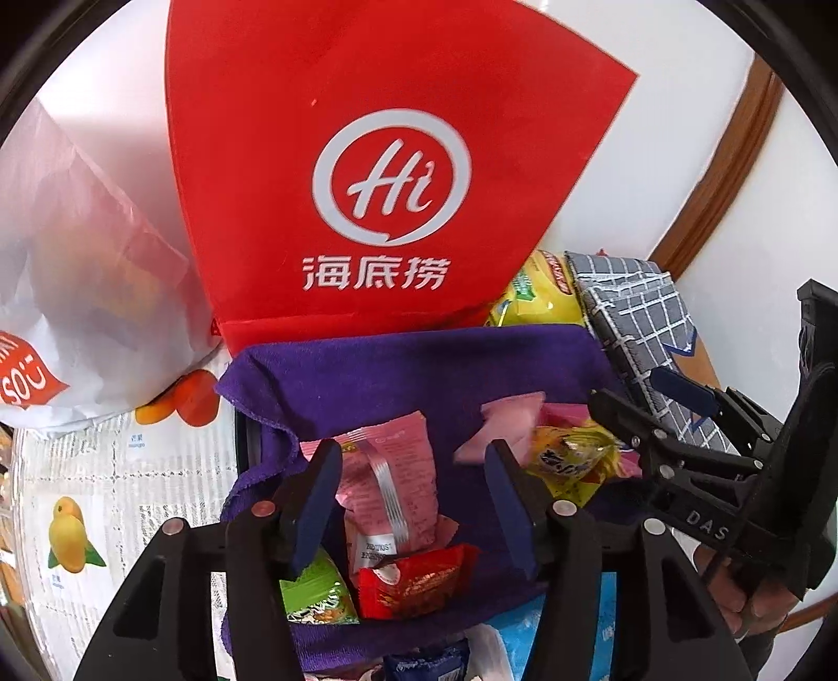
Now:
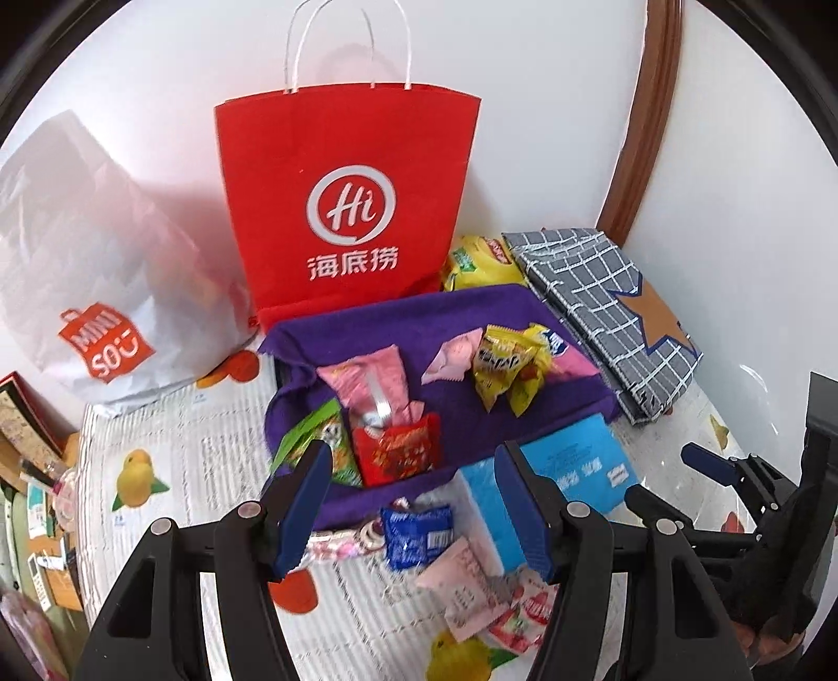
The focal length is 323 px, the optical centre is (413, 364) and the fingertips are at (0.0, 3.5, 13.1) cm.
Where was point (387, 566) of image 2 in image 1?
out of view
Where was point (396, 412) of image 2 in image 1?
[417, 536]
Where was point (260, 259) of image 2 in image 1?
[224, 245]
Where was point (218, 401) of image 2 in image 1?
[161, 451]
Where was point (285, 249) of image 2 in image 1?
[268, 234]
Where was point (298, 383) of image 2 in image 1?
[271, 466]
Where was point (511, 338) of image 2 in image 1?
[587, 434]
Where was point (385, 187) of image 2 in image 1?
[458, 161]
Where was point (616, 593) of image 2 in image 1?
out of view
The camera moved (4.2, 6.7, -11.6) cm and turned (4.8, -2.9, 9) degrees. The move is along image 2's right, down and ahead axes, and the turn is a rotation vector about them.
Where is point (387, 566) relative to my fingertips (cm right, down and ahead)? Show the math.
Same point in image 1: out of view, so can't triangulate
Depth by eye ≈ 22.0 cm
Right of the camera ≈ -2.1 cm
Down from the camera ≈ 16.1 cm
From the fingertips = (right, down, depth) − fingertips = (-2.1, 16.1, 22.0) − (0.0, 3.5, 13.1) = (-2.1, 12.6, 8.9) cm
If I closed now, would that point be between the fingertips? no
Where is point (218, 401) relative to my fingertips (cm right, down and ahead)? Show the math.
Same point in image 1: (161, 451)
Lens distortion: too large to triangulate
Depth by eye ≈ 29.5 cm
Right of the camera ≈ -20.6 cm
Down from the camera ≈ 3.9 cm
From the fingertips = (right, down, depth) − fingertips = (-20.6, 3.9, 29.5) − (0.0, 3.5, 13.1) = (-20.6, 0.4, 16.4) cm
If I closed now, would that point be between the fingertips? no
